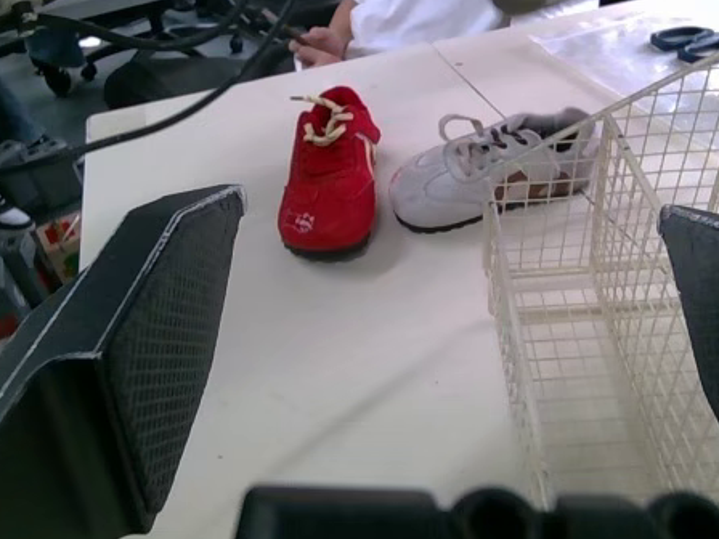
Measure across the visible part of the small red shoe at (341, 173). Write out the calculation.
Real span ≈ 6.1 cm
Edges: (290, 170), (372, 175)
Span in the image = √((372 - 290)² + (175 - 170)²) = 82 px
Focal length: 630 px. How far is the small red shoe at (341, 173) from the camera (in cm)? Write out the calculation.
Distance from the camera = focal length · real span / span in the image = 630 · 6.1 / 82 = 46.9 cm
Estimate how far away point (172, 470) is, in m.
0.072
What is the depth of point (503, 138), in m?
0.441
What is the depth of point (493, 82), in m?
0.646
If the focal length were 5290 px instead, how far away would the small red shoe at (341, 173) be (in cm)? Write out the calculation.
Distance from the camera = focal length · real span / span in the image = 5290 · 6.1 / 82 = 393.5 cm
